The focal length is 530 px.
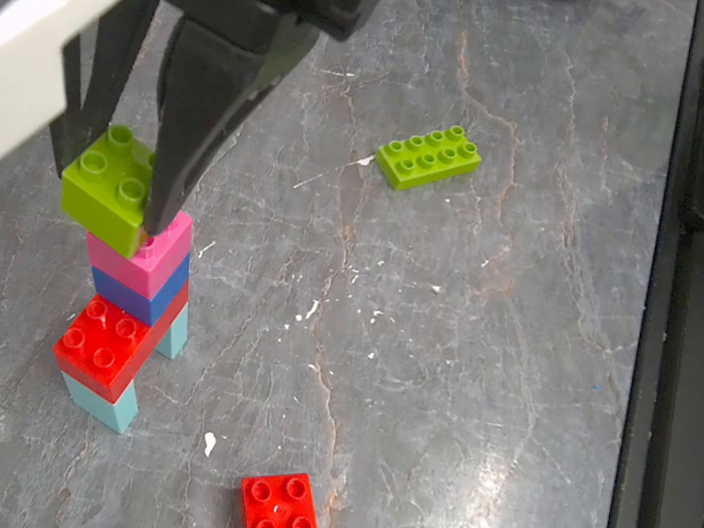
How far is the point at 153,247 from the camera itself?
193 mm

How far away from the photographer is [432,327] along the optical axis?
0.33 meters

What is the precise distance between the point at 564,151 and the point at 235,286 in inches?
10.53

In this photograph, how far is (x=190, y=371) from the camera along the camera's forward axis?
0.27 metres

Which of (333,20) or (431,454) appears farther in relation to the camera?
(431,454)

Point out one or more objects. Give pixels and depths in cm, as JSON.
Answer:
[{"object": "half-built giraffe", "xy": [125, 337], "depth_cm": 21.1}, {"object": "loose red brick", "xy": [280, 517], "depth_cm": 22.9}, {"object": "small green brick", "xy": [107, 185], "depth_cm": 17.1}]

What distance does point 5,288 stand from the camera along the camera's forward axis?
0.27 m

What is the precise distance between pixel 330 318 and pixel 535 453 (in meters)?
0.12

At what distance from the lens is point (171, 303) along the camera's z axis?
22.9cm

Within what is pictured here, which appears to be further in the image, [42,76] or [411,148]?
[411,148]

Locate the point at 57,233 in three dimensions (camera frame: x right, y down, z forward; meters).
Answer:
(-0.180, -0.020, 0.296)

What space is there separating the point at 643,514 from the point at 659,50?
38.4 cm

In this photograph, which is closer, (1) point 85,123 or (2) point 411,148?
(1) point 85,123

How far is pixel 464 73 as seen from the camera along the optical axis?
0.48 meters

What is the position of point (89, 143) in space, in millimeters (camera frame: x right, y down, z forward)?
(-93, -41, 177)

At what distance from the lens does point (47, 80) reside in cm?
7.6

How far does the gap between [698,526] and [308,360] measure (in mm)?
203

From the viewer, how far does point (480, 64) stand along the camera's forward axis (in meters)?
0.49
